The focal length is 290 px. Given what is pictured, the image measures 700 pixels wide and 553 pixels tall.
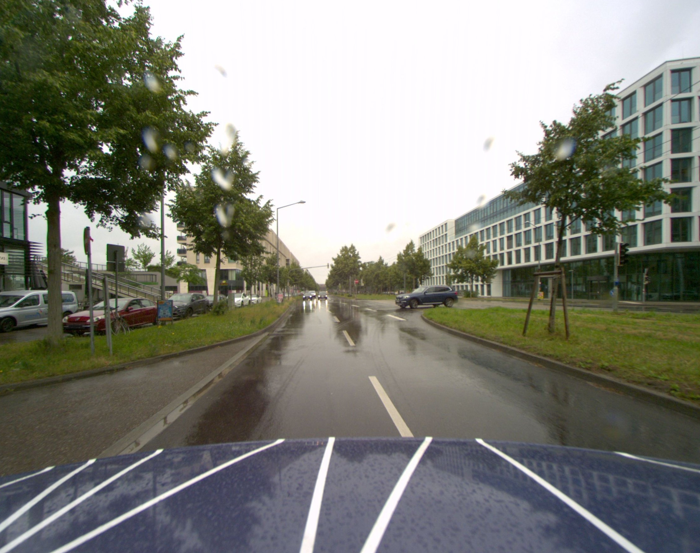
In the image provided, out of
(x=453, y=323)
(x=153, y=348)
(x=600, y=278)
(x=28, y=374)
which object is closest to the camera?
(x=28, y=374)

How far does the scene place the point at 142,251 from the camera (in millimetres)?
64230

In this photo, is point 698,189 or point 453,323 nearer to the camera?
point 453,323

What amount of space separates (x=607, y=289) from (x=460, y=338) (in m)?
51.1

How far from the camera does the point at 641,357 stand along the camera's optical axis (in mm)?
6373

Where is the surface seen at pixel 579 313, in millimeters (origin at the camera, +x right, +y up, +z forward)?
(13038, -2161, 17215)

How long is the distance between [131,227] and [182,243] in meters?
62.6

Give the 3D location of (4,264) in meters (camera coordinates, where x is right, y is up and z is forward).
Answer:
(-20.38, 0.71, 15.69)

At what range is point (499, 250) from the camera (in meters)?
68.3

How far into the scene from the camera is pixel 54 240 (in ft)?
20.9

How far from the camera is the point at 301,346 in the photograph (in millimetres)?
8516

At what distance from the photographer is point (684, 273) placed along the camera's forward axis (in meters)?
40.1

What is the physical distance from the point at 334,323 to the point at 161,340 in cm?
805

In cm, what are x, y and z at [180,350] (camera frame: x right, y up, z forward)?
(-449, -194, 717)

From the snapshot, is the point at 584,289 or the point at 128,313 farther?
the point at 584,289

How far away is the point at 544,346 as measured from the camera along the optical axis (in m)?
7.09

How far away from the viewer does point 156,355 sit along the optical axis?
21.1ft

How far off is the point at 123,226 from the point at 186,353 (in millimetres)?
4322

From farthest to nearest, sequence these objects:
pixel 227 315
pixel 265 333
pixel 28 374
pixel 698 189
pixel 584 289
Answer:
1. pixel 584 289
2. pixel 698 189
3. pixel 227 315
4. pixel 265 333
5. pixel 28 374

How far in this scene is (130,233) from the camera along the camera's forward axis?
832cm

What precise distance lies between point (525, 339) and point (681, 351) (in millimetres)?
3547

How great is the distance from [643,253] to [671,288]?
6.93m

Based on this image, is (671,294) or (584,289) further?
(584,289)
